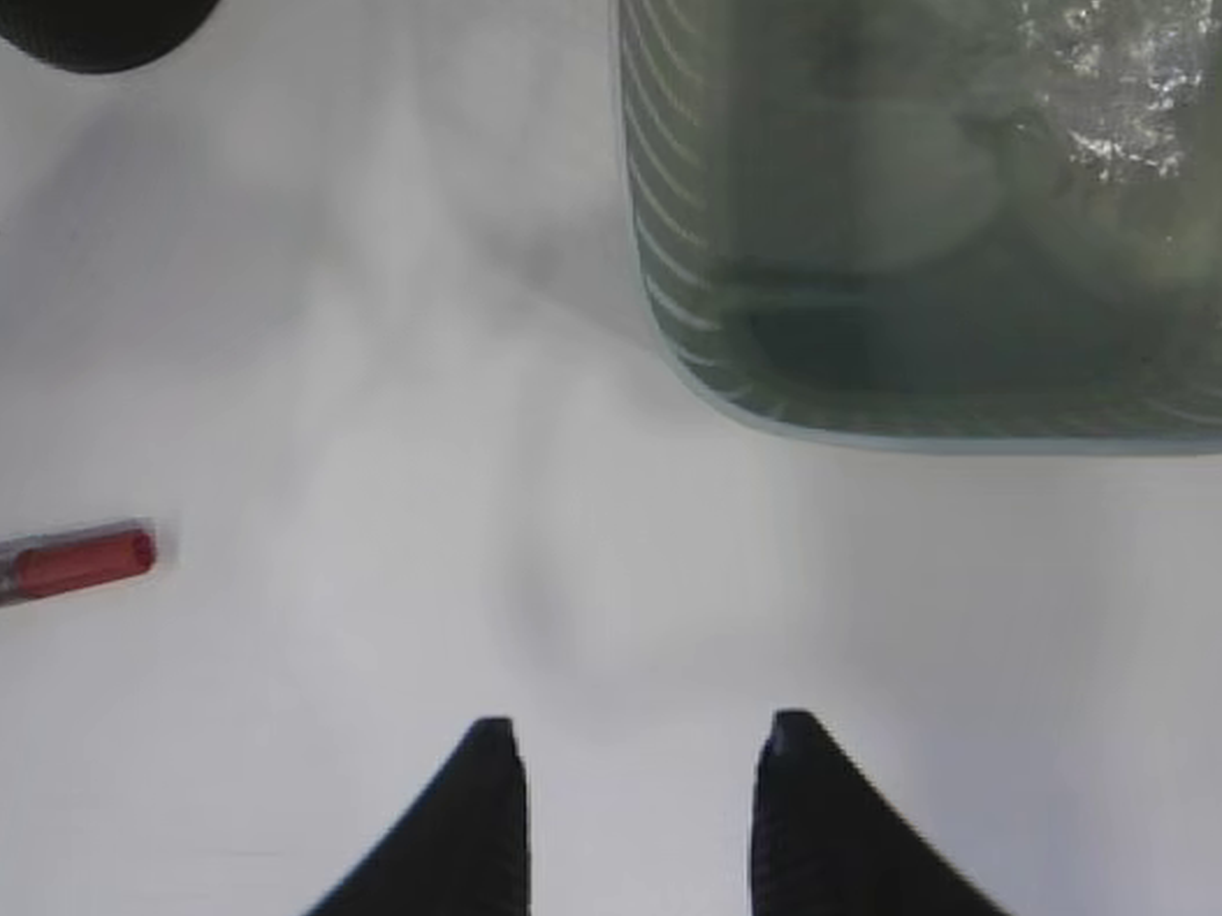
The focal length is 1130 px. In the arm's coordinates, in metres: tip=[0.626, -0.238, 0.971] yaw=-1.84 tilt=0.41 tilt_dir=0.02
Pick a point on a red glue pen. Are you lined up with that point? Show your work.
Red glue pen: at (38, 569)
Where the gripper would land: (704, 581)
Error right in the image ≈ -0.177 m
Error up in the image ≈ 0.002 m
Image right, in the arm's axes = (cos(yaw), sin(yaw)) = (cos(-1.84), sin(-1.84)) = (-0.266, -0.964)
Image up, in the arm's axes = (-sin(yaw), cos(yaw)) = (0.964, -0.266)
Move = error right · image right + error up · image up = -0.177 · (-0.266, -0.964) + 0.002 · (0.964, -0.266) = (0.049, 0.170) m
New position = tip + move = (0.626, -0.238) + (0.049, 0.170) = (0.675, -0.068) m
Distance to move = √(0.049² + 0.170²) = 0.177 m
Lined up (within 0.02 m)? 0.177 ≥ 0.02, so no
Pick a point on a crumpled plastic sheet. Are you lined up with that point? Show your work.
Crumpled plastic sheet: at (1121, 84)
Where the gripper would land: (704, 581)
Error right in the image ≈ 0.101 m
Error up in the image ≈ 0.122 m
Image right, in the arm's axes = (cos(yaw), sin(yaw)) = (cos(-1.84), sin(-1.84)) = (-0.266, -0.964)
Image up, in the arm's axes = (-sin(yaw), cos(yaw)) = (0.964, -0.266)
Move = error right · image right + error up · image up = 0.101 · (-0.266, -0.964) + 0.122 · (0.964, -0.266) = (0.091, -0.130) m
New position = tip + move = (0.626, -0.238) + (0.091, -0.130) = (0.717, -0.368) m
Distance to move = √(0.091² + (-0.130)²) = 0.159 m
Lined up (within 0.02 m)? 0.159 ≥ 0.02, so no
